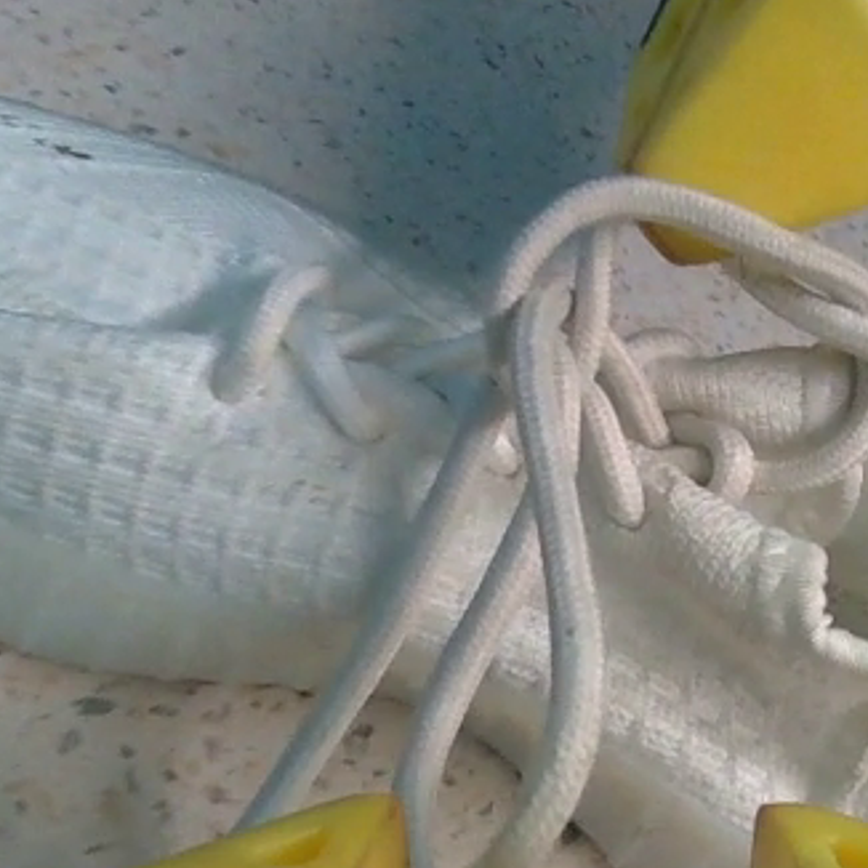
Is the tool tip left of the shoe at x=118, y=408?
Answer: No
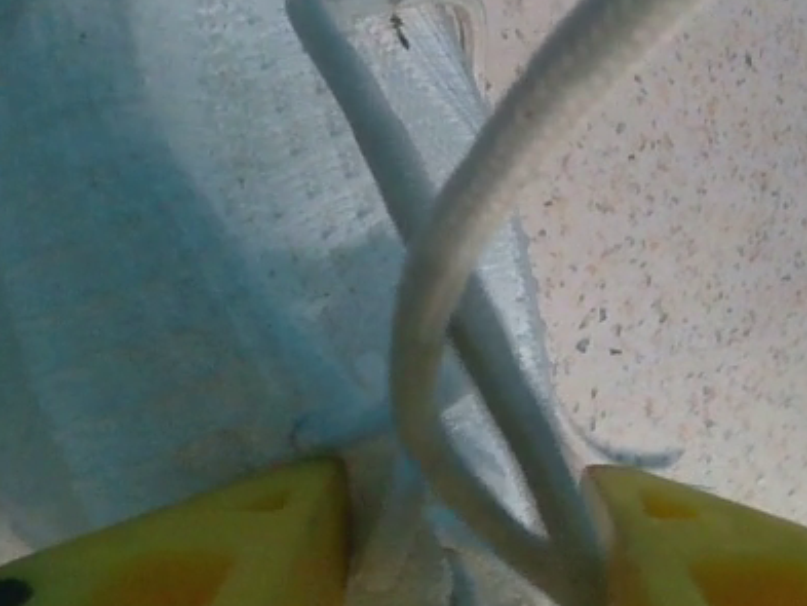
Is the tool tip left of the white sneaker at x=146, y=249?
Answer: No
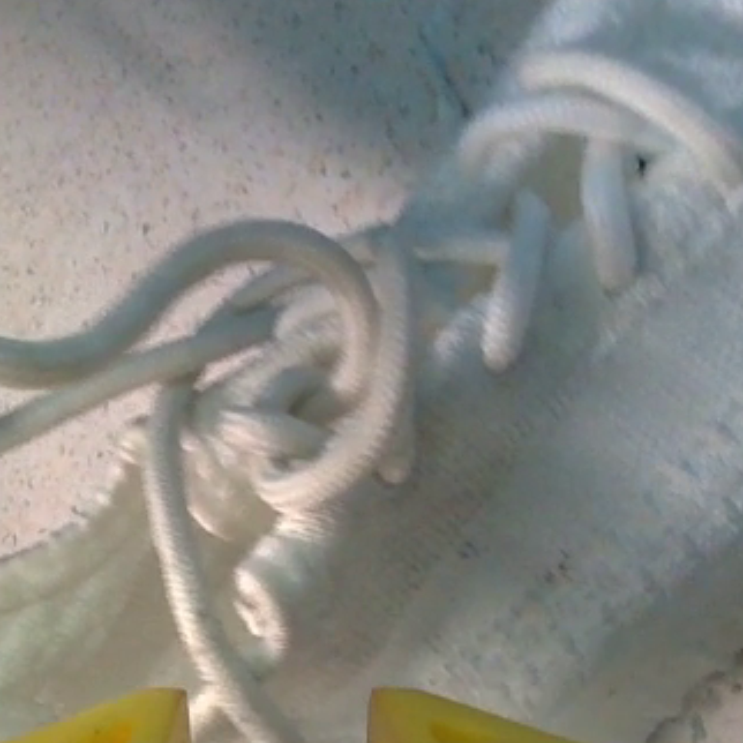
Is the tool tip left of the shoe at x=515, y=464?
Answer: Yes
